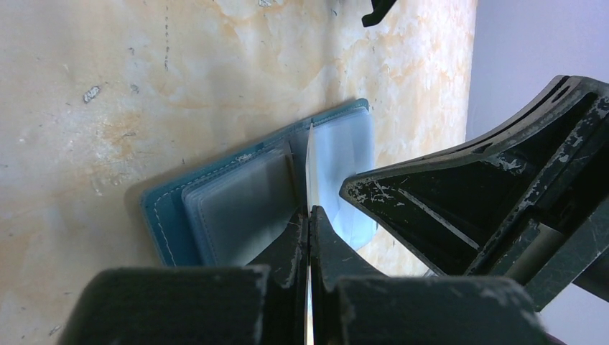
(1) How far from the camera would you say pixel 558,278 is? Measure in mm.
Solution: 116 mm
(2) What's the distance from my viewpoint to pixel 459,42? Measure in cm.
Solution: 41 cm
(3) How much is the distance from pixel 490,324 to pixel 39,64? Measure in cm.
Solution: 11 cm
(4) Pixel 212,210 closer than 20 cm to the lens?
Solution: yes
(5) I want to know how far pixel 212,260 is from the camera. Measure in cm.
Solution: 13 cm
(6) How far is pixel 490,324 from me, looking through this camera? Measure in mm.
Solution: 30 mm
